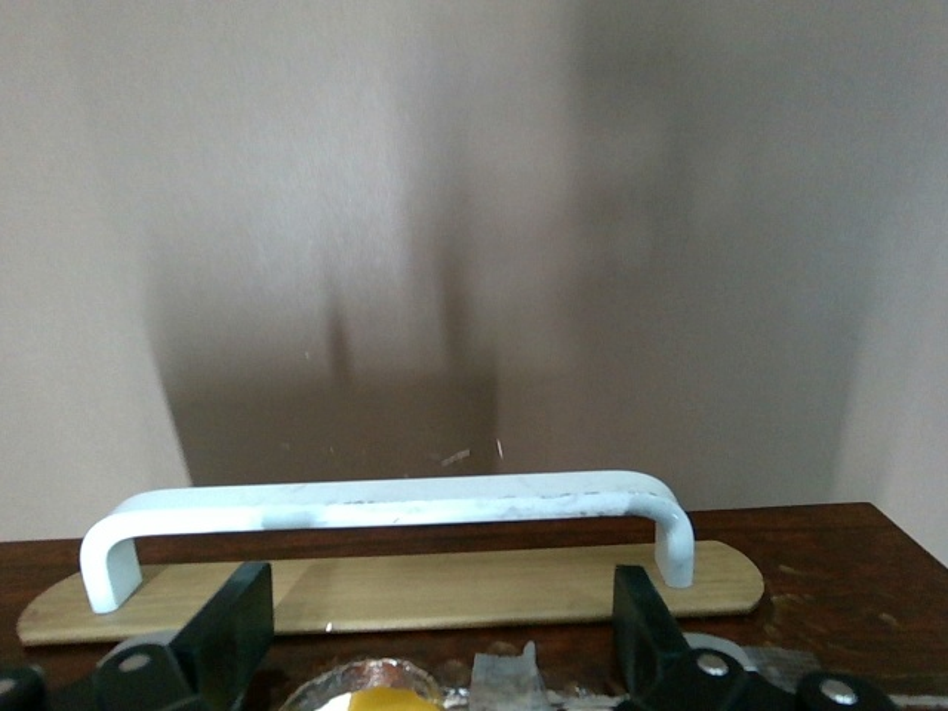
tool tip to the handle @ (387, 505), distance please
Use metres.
About 0.028 m
